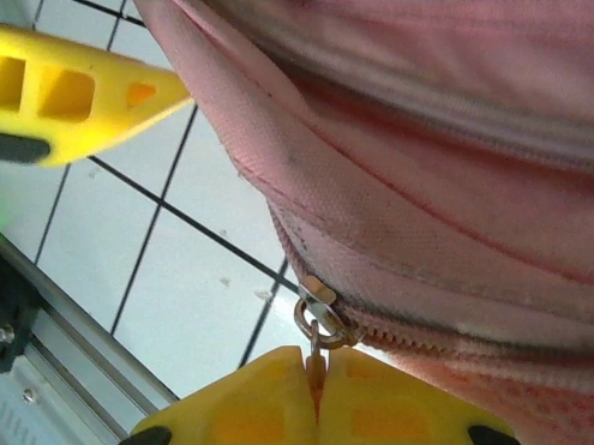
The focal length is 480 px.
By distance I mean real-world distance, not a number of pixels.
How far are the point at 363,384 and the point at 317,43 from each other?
7.3 cm

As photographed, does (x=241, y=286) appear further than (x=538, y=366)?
Yes

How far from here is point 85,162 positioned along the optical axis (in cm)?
34.1

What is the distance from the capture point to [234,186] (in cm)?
27.3

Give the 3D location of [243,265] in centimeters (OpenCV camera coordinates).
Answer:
(-3.0, 2.4, 26.9)

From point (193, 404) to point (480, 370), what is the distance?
0.05 metres

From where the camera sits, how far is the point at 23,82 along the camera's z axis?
9.3cm

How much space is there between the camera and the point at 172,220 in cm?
29.7

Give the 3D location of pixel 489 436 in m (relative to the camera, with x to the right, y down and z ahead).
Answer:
(0.025, 0.027, 0.061)

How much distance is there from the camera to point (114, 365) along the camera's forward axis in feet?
1.04

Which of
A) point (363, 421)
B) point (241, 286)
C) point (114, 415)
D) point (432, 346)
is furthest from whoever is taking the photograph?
point (114, 415)

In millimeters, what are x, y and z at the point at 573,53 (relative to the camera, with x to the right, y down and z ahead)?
(59, -36, 98)

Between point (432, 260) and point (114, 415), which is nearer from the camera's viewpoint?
point (432, 260)

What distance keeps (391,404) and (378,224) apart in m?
0.03

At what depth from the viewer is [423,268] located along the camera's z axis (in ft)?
0.28

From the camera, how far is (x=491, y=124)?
10.0 centimetres

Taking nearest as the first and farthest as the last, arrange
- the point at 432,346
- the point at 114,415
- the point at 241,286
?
the point at 432,346, the point at 241,286, the point at 114,415

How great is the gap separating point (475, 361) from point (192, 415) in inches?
2.11

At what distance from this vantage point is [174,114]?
0.978 ft

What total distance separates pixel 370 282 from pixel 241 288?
0.19 m

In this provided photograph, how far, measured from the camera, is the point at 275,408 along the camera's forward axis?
0.234ft

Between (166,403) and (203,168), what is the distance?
0.14 meters
